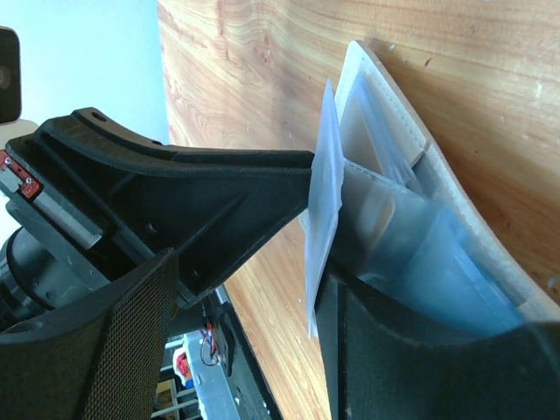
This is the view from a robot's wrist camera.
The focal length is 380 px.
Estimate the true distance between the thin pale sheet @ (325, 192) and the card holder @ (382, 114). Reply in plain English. Close to 0.031 metres.
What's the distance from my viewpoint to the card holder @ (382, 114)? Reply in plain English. 0.123 metres, roughly.
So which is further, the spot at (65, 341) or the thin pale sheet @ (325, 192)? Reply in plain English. The thin pale sheet @ (325, 192) lies farther out.
